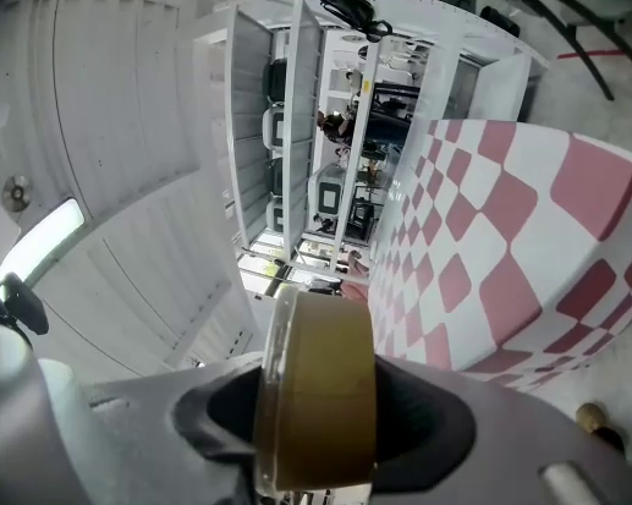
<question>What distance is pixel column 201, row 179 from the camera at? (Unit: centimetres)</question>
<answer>174.9</answer>
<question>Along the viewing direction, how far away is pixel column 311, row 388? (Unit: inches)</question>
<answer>2.9</answer>
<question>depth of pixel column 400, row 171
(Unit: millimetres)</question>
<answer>1206</answer>
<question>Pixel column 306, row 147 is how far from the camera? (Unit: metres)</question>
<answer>1.362</answer>
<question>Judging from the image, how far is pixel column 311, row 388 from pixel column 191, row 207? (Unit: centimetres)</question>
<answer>237.4</answer>
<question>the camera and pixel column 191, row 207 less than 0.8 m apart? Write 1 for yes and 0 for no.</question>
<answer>0</answer>
